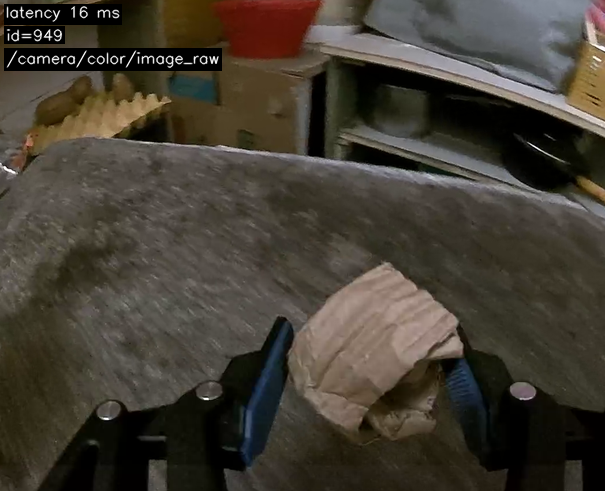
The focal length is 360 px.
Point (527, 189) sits 613 mm from the camera.
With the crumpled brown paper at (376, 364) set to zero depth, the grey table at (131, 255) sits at 171 mm.
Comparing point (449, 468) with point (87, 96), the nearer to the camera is point (449, 468).
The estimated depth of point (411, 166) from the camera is 754 mm.
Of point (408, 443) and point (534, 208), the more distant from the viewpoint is point (534, 208).
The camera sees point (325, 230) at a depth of 282 mm.
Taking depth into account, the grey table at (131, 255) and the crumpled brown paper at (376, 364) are 235 mm apart.
